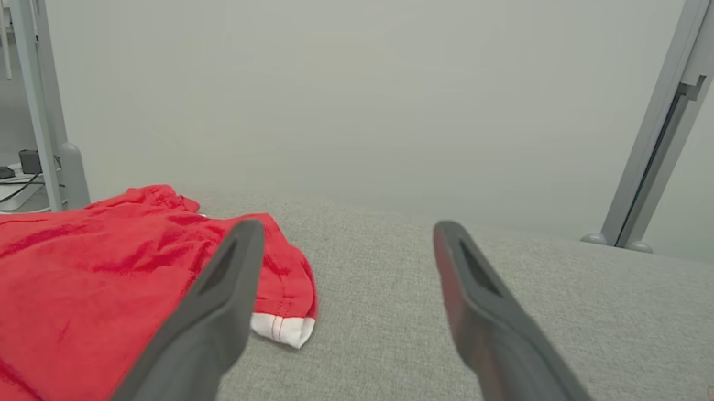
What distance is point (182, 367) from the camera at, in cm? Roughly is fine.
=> 7 cm
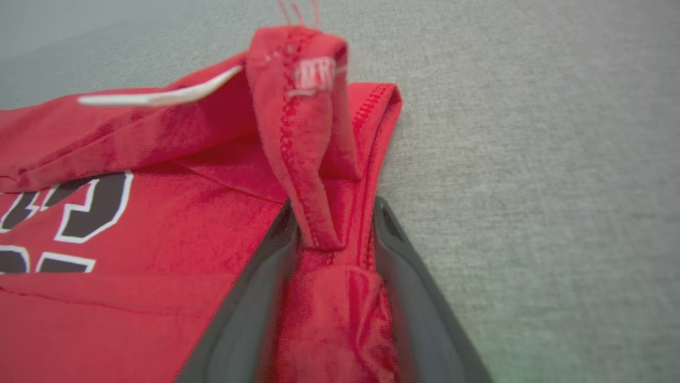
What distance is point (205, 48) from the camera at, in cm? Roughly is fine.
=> 19 cm
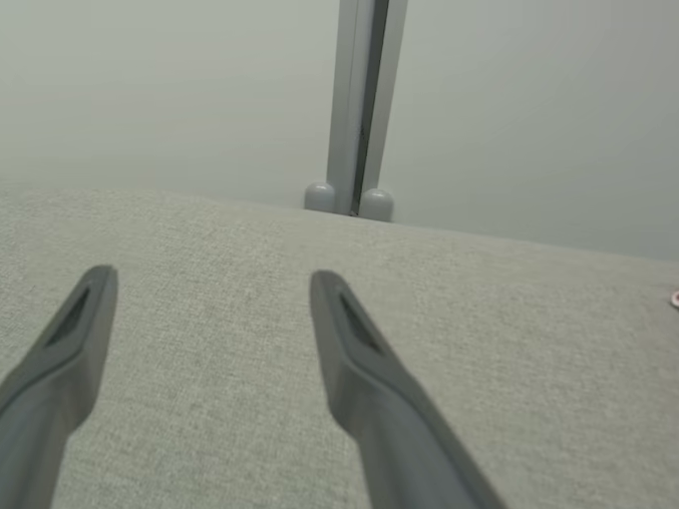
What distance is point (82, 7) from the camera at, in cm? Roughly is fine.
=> 55 cm
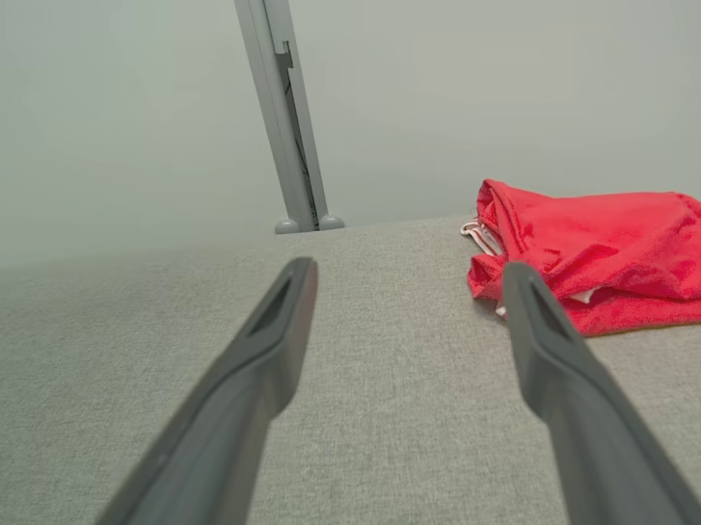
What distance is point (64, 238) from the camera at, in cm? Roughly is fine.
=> 81 cm
